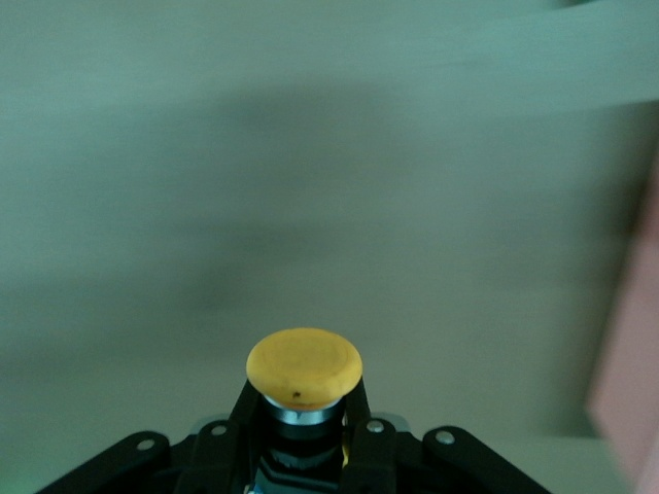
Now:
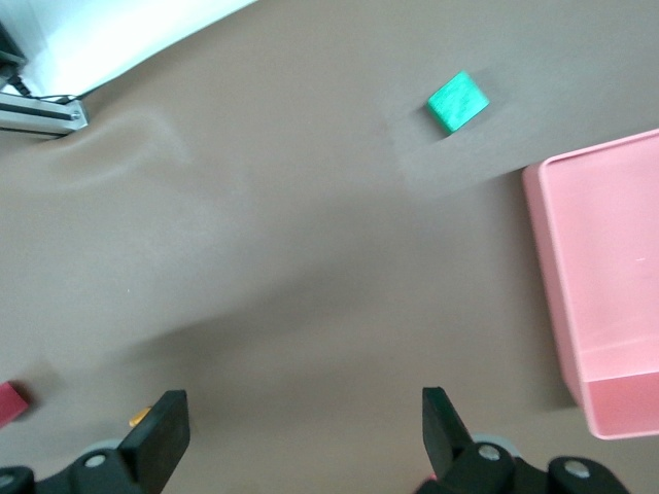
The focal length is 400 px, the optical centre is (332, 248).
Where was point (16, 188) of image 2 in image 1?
out of view
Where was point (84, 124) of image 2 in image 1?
out of view
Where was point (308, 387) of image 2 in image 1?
[243, 349]
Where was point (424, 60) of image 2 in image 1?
out of view
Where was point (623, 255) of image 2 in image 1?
out of view
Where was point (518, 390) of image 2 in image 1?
[527, 408]
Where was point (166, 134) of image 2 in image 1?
out of view
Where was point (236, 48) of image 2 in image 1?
out of view
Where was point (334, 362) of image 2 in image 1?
[287, 325]
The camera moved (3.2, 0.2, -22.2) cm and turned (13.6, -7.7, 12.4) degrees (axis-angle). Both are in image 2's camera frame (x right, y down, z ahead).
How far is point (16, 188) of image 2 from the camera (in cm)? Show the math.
In image 1: out of view, so can't triangulate
Depth by eye ≈ 63.5 cm
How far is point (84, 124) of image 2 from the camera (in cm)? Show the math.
In image 1: out of view, so can't triangulate
Depth by eye ≈ 58.4 cm
